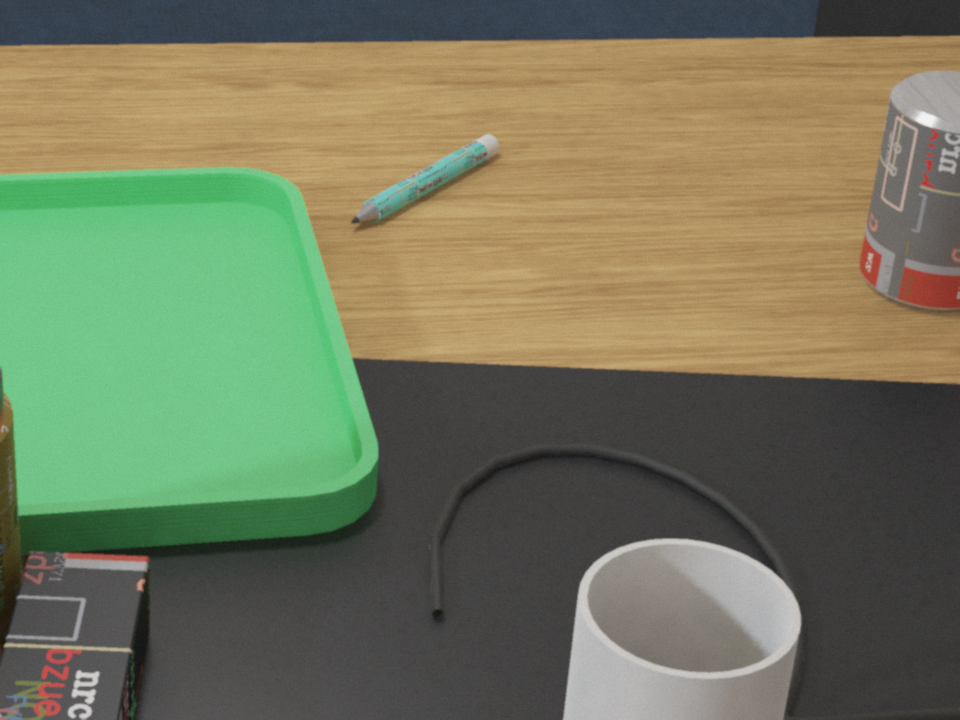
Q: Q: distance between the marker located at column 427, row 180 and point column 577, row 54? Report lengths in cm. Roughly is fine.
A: 23 centimetres
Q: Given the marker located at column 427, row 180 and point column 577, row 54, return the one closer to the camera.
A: the marker located at column 427, row 180
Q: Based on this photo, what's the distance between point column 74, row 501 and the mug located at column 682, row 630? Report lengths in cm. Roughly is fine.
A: 30 centimetres
